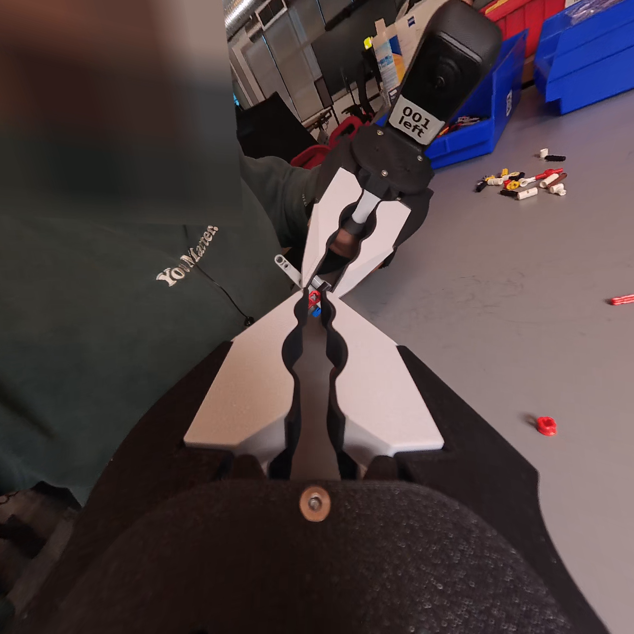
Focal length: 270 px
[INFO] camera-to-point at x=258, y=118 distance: 114 centimeters
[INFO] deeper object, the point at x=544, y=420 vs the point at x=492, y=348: the point at x=492, y=348
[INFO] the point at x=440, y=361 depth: 20 centimeters
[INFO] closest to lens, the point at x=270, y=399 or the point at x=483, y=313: the point at x=270, y=399
